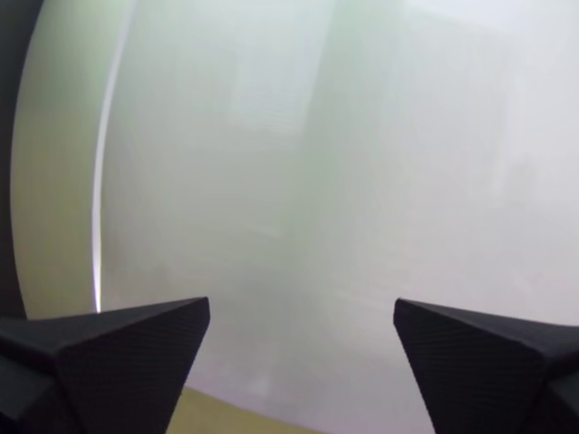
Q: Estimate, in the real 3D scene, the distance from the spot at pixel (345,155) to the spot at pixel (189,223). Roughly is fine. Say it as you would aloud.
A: thirty-three centimetres
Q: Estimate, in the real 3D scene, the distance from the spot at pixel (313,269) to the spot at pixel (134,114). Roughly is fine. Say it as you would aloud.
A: fifty centimetres
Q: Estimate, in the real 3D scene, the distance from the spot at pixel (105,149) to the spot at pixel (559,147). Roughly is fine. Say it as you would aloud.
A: ninety-six centimetres
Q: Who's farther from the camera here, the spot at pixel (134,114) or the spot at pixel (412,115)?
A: the spot at pixel (134,114)
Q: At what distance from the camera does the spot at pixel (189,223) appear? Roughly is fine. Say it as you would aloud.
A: sixty-one centimetres
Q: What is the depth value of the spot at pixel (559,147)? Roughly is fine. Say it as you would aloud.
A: forty-two centimetres
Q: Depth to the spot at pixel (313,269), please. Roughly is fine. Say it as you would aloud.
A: fifty-seven centimetres
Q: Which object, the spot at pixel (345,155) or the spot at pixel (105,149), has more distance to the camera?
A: the spot at pixel (105,149)
